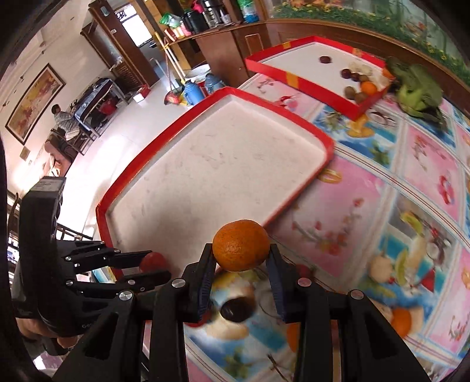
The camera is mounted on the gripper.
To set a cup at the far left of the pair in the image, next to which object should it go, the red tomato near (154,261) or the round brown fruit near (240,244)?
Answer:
The red tomato
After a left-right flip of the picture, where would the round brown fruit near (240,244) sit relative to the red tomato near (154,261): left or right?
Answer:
Left
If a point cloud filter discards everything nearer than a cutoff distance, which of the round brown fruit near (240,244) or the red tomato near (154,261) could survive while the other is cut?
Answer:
The red tomato
